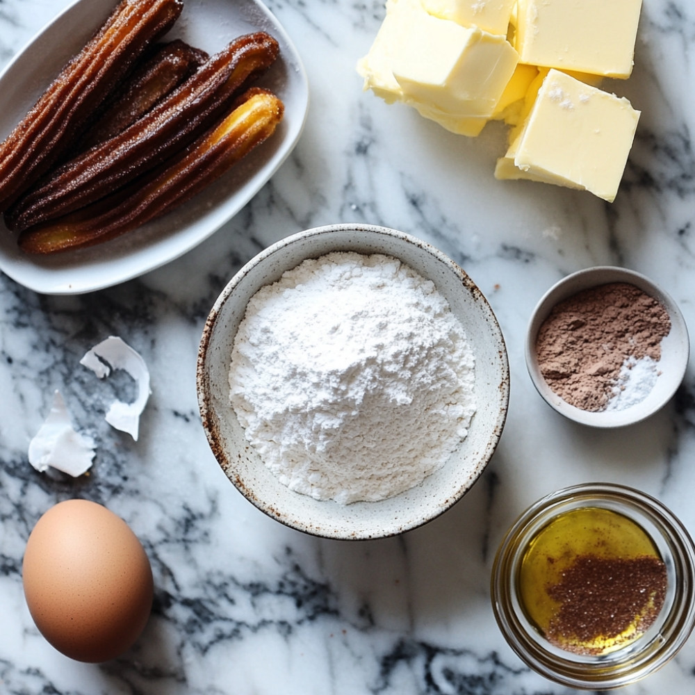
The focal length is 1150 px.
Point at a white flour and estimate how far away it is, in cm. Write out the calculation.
Location: (352, 377)
Endpoints: (302, 263), (400, 490)
Size in the image = sqrt((400 - 302)^2 + (490 - 263)^2) = 247 px
Real size: about 8.7 cm
Depth = focal length * real size / size in the image = 1150 * 8.7 / 247 = 40.5 cm
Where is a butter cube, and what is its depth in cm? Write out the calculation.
Location: (573, 137)
Endpoints: (499, 160), (638, 118)
Size in the image = sqrt((638 - 499)^2 + (160 - 118)^2) = 145 px
Real size: about 5.2 cm
Depth = focal length * real size / size in the image = 1150 * 5.2 / 145 = 41.2 cm
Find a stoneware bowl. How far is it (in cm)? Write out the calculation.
Location: (330, 511)
Endpoints: (233, 280), (466, 488)
Size in the image = sqrt((466 - 233)^2 + (488 - 280)^2) = 312 px
Real size: about 11.1 cm
Depth = focal length * real size / size in the image = 1150 * 11.1 / 312 = 40.9 cm
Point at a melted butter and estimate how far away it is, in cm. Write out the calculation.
Location: (573, 559)
Endpoints: (567, 649), (609, 510)
Size in the image = sqrt((609 - 567)^2 + (649 - 510)^2) = 145 px
Real size: about 5.4 cm
Depth = focal length * real size / size in the image = 1150 * 5.4 / 145 = 42.8 cm
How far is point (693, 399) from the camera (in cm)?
44.0
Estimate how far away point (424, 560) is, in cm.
44.3
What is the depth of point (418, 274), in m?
0.419
